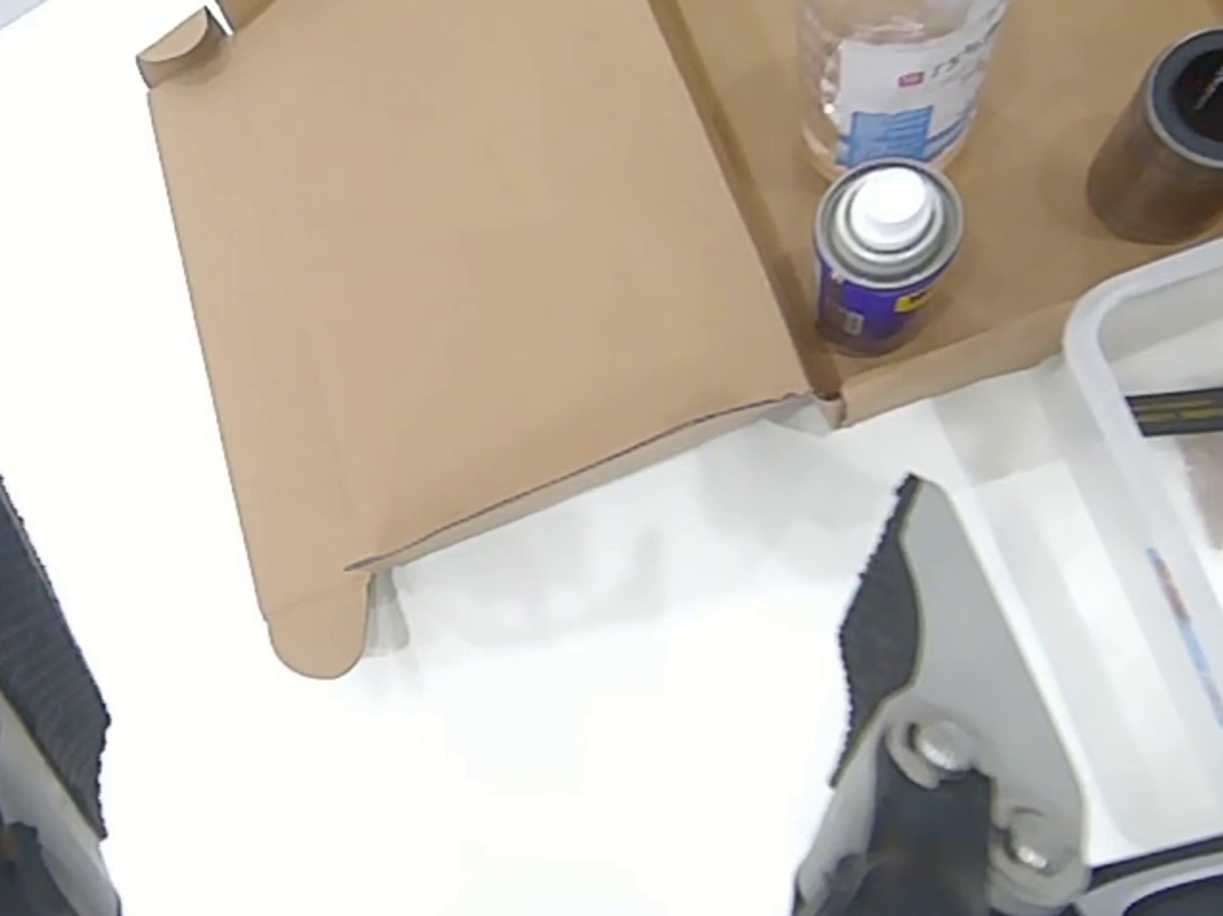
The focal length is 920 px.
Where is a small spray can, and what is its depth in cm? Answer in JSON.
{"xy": [892, 255], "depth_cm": 28.3}
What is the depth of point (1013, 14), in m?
0.373
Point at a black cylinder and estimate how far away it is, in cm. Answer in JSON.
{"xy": [1206, 133], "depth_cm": 30.6}
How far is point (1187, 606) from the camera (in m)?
0.255
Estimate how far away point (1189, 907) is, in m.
0.316
